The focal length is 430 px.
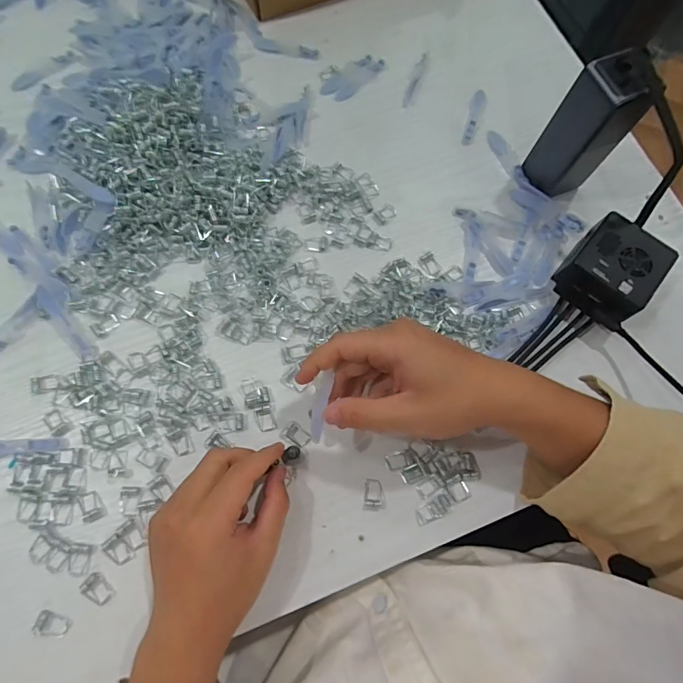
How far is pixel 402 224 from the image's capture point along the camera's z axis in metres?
0.447

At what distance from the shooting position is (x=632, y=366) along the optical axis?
0.408 meters

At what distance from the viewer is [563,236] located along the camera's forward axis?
0.441 meters

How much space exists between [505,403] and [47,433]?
0.373 metres

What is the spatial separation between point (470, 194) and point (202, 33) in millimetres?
361

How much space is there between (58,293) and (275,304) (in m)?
0.202

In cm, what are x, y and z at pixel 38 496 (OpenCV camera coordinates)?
(-24.9, 12.7, 35.2)

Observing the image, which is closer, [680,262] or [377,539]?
[377,539]

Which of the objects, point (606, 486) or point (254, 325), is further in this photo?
point (254, 325)

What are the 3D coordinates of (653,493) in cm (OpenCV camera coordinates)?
(22.2, 10.8, 30.4)

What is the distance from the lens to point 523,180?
45.9 cm

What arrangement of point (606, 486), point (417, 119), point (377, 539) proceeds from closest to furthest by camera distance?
point (606, 486) < point (377, 539) < point (417, 119)

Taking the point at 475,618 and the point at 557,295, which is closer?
the point at 475,618

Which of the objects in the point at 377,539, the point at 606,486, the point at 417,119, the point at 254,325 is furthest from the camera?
the point at 417,119

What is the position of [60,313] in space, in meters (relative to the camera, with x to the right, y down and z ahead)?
(-0.260, -0.026, 0.396)

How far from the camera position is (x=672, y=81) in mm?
1468

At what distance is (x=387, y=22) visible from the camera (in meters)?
0.526

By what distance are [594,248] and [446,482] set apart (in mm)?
250

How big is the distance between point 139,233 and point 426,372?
0.312 meters

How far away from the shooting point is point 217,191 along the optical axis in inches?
16.50

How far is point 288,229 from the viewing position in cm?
43.3

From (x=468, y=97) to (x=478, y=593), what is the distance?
1.668ft

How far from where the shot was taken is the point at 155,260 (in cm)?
41.7
